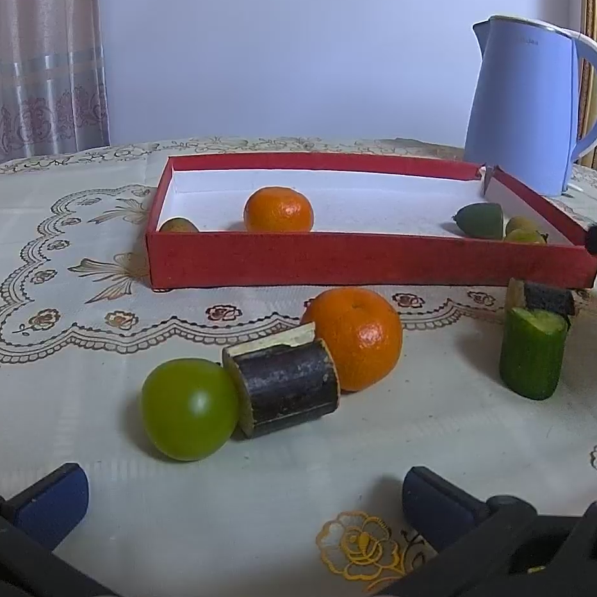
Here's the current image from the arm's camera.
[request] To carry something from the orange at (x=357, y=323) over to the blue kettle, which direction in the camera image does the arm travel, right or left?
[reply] Right.
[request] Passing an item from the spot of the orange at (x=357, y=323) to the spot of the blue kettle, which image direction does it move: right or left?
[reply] Right.
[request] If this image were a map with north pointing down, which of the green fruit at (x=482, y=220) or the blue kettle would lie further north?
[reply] The green fruit.
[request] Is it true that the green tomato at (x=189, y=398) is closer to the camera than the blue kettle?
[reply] Yes.
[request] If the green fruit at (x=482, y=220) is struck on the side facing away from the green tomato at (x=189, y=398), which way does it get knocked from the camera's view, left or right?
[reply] Left.
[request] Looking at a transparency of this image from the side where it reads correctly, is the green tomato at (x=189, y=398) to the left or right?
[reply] Left.
